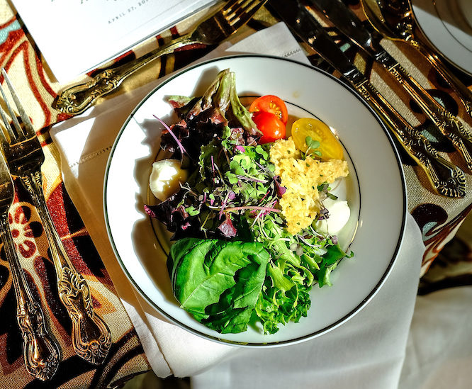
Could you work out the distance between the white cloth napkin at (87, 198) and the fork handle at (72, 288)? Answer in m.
0.061 m.

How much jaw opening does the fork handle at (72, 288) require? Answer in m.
0.019 m.

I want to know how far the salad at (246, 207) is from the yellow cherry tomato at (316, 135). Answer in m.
0.073 m.

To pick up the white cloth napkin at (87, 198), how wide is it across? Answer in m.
0.197 m.

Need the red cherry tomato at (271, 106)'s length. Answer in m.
0.025 m.

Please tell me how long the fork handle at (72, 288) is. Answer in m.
0.136 m.

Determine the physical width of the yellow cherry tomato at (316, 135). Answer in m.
0.023 m.

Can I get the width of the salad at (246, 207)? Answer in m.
0.126 m.

